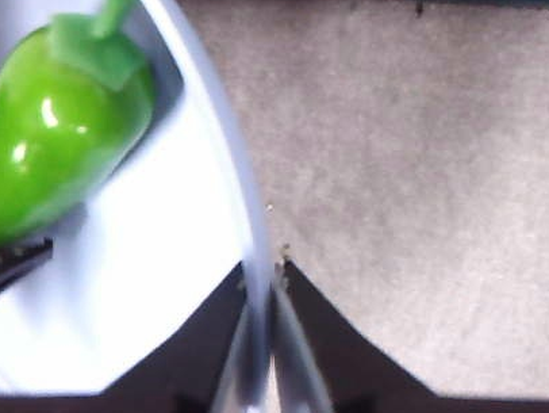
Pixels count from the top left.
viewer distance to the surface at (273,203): 24 cm
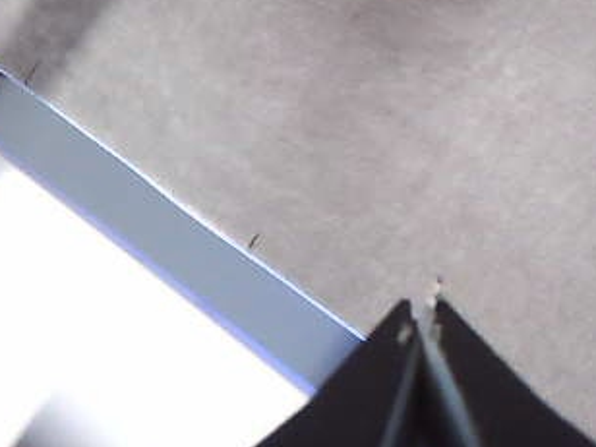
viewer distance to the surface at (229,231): 51 cm
